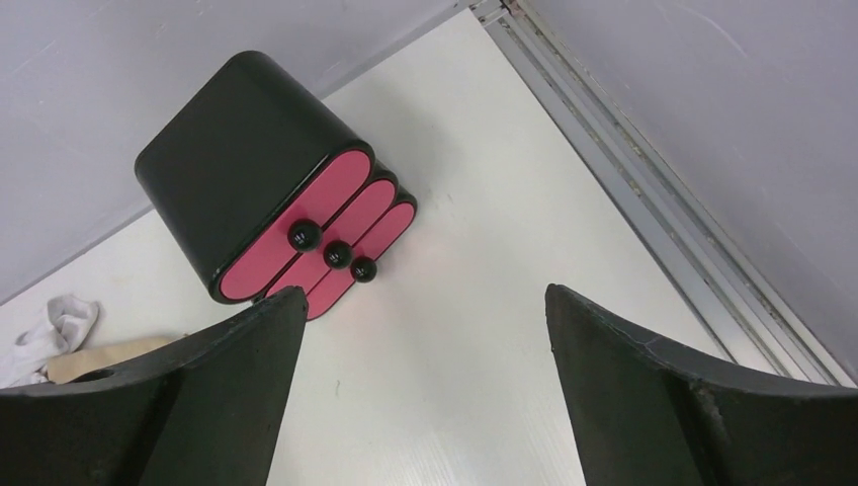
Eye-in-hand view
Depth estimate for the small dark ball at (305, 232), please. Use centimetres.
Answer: 38.1 cm
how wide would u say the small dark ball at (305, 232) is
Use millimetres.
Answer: 28 mm
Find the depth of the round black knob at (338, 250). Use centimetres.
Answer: 43.4 cm
